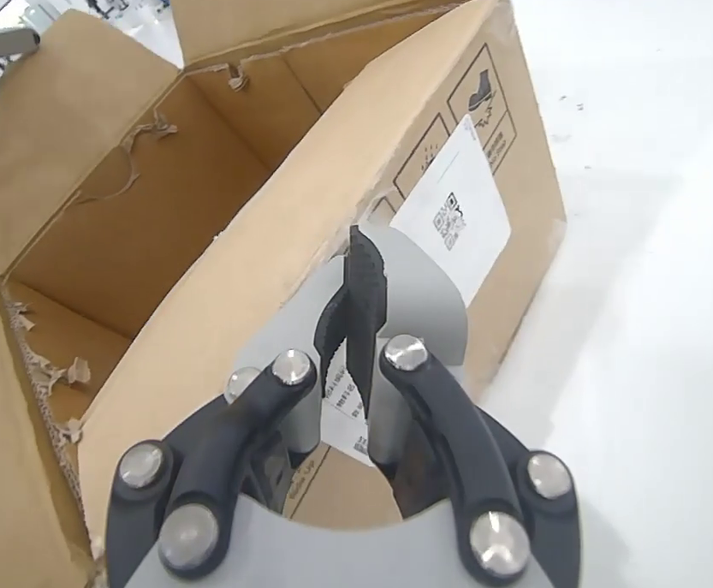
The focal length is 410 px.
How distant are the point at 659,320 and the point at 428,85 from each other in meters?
0.175

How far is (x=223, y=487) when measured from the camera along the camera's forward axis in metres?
0.065

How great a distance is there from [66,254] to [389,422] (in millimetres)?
332

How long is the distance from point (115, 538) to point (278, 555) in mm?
26

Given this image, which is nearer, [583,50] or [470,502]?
[470,502]

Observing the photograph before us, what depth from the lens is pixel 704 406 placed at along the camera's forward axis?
18.6 centimetres

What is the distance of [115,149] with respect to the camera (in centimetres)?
30.9

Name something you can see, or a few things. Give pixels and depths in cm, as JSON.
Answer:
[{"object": "white label", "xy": [454, 211], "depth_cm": 16.6}]

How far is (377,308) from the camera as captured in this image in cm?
10.0

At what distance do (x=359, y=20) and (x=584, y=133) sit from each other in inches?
7.49

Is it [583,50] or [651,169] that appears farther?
[583,50]

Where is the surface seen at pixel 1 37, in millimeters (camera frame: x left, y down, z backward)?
(291, -208, -300)

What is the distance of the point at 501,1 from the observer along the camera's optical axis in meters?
0.150

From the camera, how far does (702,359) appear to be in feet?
0.638

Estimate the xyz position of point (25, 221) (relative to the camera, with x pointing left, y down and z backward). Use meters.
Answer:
(0.255, -0.054, -0.301)

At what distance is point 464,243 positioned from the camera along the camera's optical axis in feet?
0.583

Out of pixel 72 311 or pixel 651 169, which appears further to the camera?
pixel 72 311

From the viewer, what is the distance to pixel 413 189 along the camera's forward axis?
14.6cm
